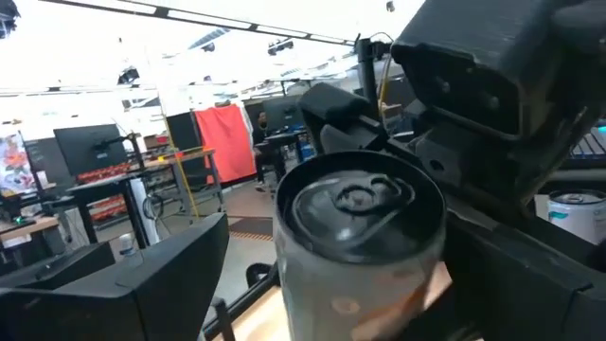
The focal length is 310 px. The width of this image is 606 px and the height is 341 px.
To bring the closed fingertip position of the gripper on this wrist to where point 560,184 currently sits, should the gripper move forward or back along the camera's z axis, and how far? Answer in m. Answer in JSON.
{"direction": "forward", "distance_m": 0.630}

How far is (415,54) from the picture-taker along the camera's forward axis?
0.368ft

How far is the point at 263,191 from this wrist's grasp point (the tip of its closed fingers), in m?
5.18

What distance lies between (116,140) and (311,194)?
3642 millimetres

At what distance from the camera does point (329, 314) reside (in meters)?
0.09

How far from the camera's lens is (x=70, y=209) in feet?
9.60

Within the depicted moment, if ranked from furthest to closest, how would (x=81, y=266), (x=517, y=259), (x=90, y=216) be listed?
(x=90, y=216) > (x=81, y=266) > (x=517, y=259)

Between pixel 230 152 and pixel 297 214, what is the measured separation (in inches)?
207.00

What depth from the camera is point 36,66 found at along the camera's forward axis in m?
4.13

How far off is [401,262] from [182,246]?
5.6 centimetres

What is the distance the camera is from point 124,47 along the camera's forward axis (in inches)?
184.55

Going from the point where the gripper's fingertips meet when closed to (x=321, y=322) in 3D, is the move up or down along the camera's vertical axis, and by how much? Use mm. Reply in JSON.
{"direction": "down", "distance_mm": 26}

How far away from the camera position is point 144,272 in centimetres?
6.4

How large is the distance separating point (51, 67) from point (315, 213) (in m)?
5.69

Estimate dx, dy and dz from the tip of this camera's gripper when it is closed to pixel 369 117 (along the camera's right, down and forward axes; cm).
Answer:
(2.5, -5.0, 6.1)

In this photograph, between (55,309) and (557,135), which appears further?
(557,135)

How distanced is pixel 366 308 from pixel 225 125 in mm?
5295

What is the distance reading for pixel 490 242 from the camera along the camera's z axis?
0.266 ft

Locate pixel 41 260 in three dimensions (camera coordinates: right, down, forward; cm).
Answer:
(-206.2, 67.6, 236.6)

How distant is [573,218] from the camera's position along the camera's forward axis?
14.27 inches

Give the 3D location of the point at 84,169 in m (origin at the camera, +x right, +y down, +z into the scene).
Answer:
(-2.032, -0.039, 2.795)

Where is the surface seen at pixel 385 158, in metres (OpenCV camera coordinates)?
(0.027, -0.005, 0.104)

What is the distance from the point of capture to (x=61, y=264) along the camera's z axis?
2.05 m

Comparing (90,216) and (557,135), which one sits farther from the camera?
(90,216)

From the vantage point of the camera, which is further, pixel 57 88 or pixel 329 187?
pixel 57 88

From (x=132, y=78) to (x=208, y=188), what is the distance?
213.0 centimetres

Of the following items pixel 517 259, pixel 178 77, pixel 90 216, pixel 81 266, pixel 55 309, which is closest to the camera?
pixel 55 309
